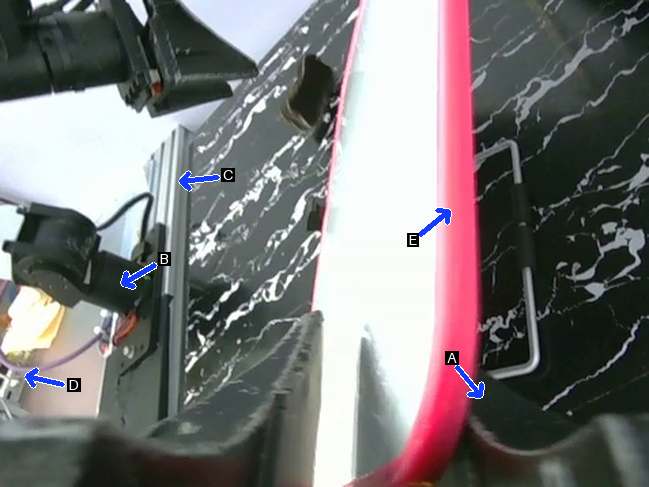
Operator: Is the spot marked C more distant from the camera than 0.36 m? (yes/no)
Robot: yes
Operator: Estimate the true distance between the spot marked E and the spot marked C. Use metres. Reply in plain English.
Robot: Just about 0.692 m.
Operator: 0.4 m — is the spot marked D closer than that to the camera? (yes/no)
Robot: no
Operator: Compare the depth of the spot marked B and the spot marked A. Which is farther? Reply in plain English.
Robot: The spot marked B is further.
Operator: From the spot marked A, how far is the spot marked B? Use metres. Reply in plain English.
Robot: About 0.581 m apart.
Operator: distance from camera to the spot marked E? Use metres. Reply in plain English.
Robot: The depth is 0.084 m.
